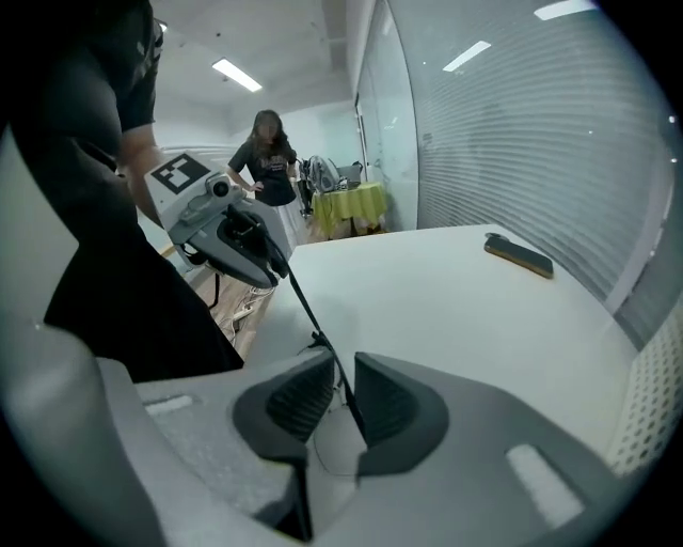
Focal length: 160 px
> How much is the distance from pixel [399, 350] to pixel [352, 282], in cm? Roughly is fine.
14 centimetres
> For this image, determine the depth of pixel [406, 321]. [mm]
186 millimetres
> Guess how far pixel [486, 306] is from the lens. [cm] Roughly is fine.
17 centimetres
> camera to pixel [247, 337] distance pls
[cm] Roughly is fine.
115 centimetres
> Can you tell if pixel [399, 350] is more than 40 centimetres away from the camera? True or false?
false
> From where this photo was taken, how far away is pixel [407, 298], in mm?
216 millimetres
